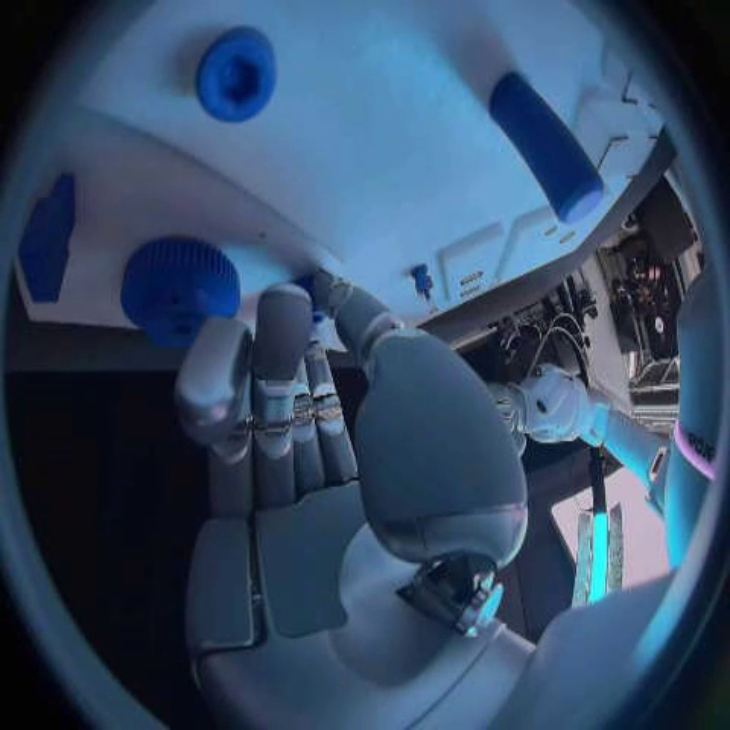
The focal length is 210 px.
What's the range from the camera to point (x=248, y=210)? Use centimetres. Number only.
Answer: 6.3
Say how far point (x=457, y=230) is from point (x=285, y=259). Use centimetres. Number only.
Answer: 10.8
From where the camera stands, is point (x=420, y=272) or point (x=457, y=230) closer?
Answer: point (x=457, y=230)
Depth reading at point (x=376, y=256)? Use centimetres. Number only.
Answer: 11.9
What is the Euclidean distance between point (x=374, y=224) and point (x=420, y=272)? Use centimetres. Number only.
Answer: 6.9
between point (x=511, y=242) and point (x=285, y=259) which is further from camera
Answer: point (x=511, y=242)
